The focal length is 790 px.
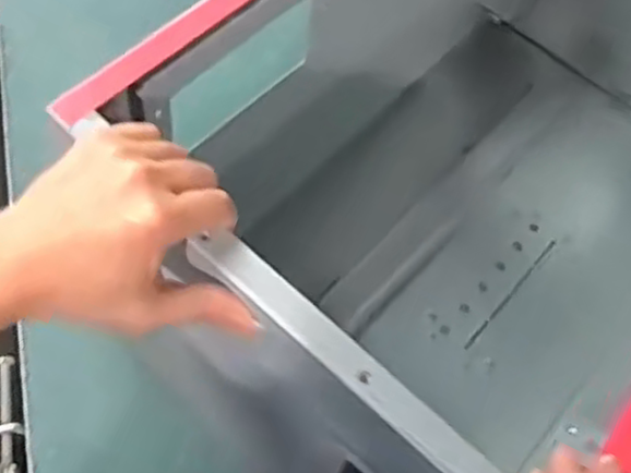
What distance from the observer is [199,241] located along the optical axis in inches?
13.88

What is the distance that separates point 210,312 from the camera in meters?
0.34

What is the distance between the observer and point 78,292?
1.043 ft

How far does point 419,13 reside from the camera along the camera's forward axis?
65.4cm

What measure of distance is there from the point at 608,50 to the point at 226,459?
0.58m

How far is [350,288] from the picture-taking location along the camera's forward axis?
2.224 feet

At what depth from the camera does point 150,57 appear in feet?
1.32

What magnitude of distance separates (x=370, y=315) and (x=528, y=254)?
0.17 meters

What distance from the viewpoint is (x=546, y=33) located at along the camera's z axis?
2.792ft

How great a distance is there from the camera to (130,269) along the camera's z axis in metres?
0.32

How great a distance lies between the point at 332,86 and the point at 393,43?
0.08m

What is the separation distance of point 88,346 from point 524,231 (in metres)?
0.40

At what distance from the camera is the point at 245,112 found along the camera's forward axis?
53.1cm

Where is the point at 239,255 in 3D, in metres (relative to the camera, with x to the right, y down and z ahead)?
(-0.033, 0.008, 0.349)

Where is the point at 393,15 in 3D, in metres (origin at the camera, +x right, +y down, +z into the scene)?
(0.061, -0.174, 0.606)

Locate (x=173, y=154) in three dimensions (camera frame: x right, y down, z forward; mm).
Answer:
(-65, -38, 359)

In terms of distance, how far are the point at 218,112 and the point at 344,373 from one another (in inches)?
9.05
